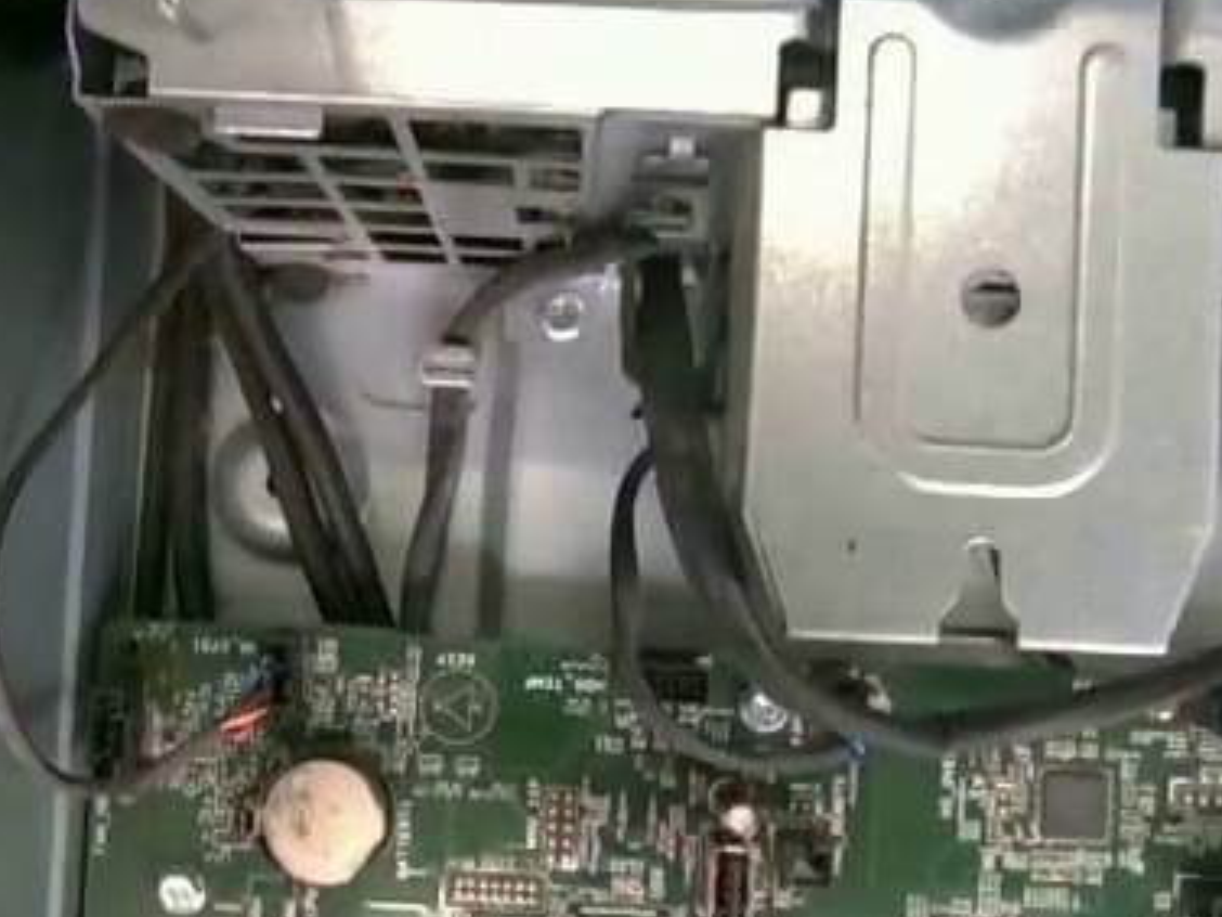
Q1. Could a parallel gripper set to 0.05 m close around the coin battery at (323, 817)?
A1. yes

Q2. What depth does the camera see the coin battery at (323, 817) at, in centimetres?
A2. The camera is separated from the coin battery at (323, 817) by 20.6 cm.

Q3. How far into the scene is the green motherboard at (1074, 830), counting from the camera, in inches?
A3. The green motherboard at (1074, 830) sits 8.3 in from the camera.

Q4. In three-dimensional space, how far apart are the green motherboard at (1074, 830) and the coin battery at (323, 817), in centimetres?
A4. The green motherboard at (1074, 830) and the coin battery at (323, 817) sit about 12.2 cm from each other.

